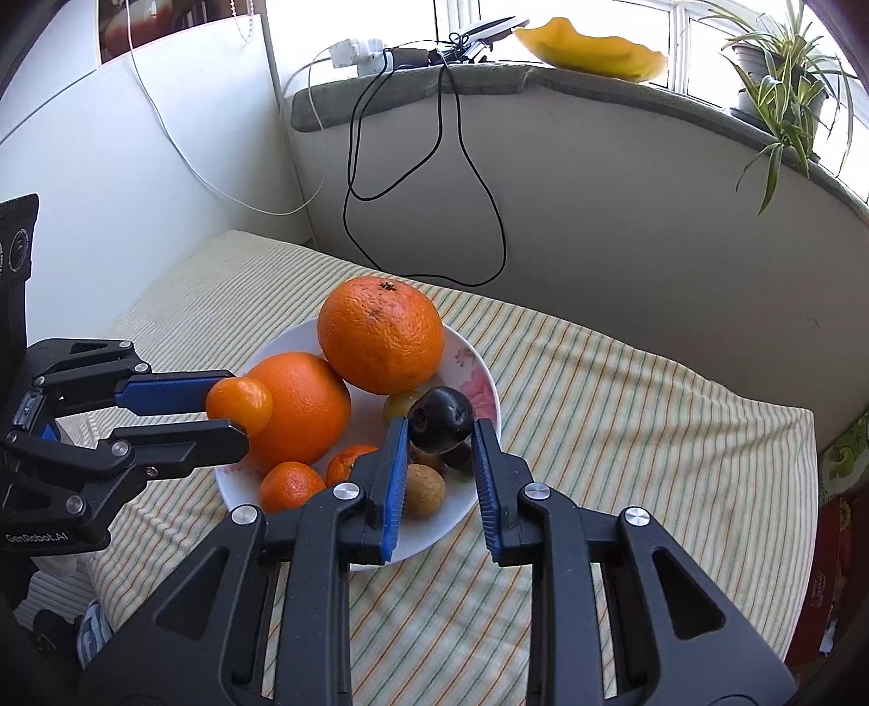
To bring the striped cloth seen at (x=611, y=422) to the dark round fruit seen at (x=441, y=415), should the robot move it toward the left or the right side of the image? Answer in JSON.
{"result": "left"}
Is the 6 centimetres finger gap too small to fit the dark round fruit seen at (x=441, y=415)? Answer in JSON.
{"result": false}
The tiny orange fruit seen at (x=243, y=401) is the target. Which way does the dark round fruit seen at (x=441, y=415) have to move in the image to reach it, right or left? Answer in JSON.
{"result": "left"}
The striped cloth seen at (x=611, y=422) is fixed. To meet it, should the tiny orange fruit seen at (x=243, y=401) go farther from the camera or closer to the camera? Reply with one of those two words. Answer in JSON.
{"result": "farther"}
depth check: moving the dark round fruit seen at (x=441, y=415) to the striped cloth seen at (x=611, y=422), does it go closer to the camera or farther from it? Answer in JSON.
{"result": "farther"}
